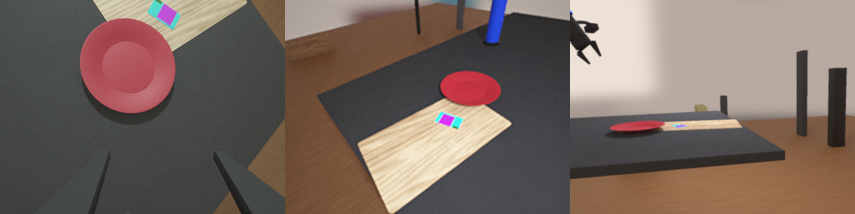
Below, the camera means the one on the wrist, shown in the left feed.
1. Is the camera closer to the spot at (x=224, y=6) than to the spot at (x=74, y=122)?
no
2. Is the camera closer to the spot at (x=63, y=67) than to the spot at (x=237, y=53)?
yes
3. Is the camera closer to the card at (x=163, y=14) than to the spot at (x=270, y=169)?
yes
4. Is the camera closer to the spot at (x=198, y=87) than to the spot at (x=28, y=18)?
no
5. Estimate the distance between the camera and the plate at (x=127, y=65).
about 42.8 cm
